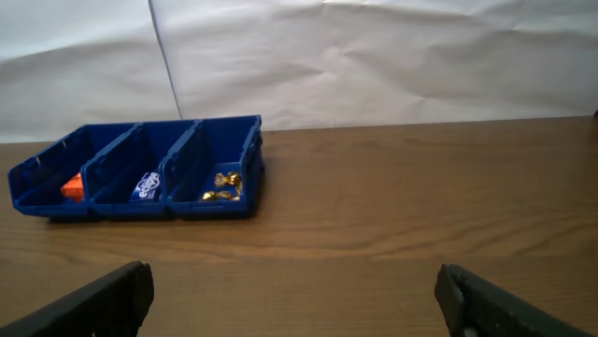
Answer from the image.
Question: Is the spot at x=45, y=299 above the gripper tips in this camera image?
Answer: No.

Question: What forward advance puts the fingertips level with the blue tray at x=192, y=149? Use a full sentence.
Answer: Looking down the gripper's axis, the fingertips are behind the blue tray at x=192, y=149 by 12 in.

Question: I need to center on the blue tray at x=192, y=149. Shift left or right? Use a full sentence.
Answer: With the gripper as reference, the blue tray at x=192, y=149 sits to the left.

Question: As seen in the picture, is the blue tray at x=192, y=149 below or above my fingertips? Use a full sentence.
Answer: In the picture, the blue tray at x=192, y=149 is above the fingertips.

